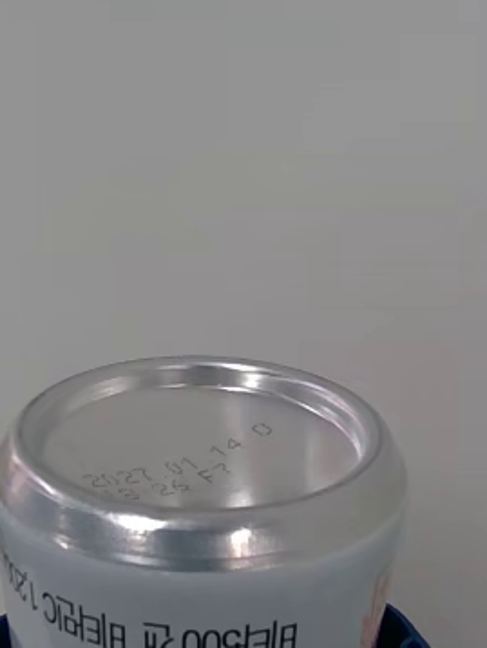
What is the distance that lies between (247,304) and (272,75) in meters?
0.077

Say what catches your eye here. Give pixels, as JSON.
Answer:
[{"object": "can", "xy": [200, 589]}]

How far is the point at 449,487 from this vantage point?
0.226 m

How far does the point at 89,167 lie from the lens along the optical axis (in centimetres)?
27.9

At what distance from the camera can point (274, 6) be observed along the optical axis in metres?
0.206

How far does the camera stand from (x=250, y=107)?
223mm

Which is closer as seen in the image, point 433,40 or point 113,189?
point 433,40

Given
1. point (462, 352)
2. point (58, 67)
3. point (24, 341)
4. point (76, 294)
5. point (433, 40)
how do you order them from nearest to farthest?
point (433, 40) < point (462, 352) < point (58, 67) < point (76, 294) < point (24, 341)

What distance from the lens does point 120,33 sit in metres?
0.244

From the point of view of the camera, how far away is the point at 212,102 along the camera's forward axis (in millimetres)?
231

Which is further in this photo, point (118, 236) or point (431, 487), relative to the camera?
point (118, 236)

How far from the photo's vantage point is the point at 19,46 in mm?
280

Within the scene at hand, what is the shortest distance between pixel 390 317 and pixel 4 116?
0.620 feet

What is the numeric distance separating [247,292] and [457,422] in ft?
0.270

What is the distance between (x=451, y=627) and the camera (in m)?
0.246

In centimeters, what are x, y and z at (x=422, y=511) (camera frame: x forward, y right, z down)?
(23.6, 5.9, 6.2)

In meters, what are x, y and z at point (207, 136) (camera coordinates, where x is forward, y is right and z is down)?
(0.237, -0.012, -0.061)
